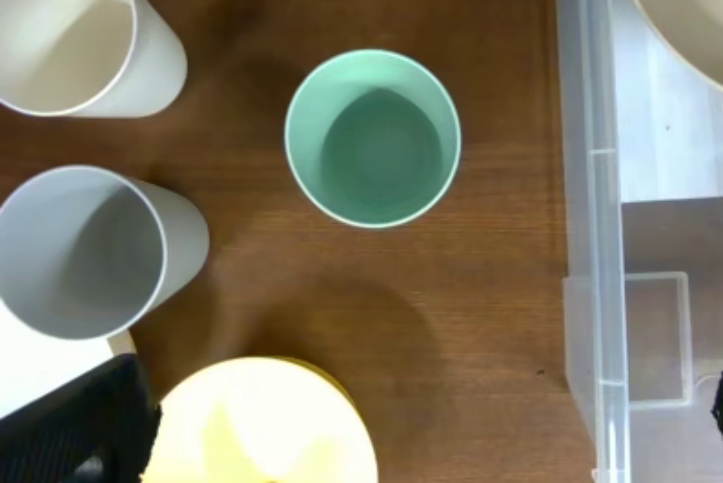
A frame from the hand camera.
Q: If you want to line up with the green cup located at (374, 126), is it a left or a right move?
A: left
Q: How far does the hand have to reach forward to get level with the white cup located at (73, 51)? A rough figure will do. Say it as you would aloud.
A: twenty-four centimetres
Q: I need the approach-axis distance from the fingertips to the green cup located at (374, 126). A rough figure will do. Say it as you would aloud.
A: twenty-four centimetres
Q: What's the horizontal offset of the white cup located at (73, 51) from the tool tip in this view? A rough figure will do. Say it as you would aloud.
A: left twenty centimetres
